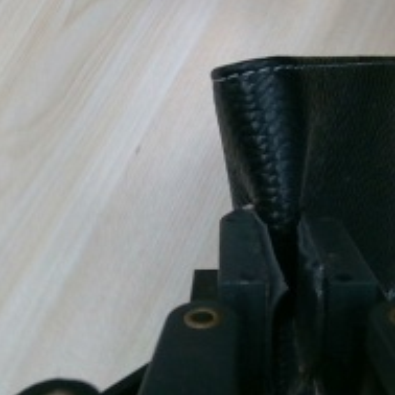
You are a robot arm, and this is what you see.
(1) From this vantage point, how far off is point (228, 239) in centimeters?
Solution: 9.1 cm
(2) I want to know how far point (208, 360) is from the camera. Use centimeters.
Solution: 6.2 cm
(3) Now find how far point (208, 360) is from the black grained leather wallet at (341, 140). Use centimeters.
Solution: 7.8 cm
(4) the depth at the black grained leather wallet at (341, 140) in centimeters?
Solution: 11.9 cm
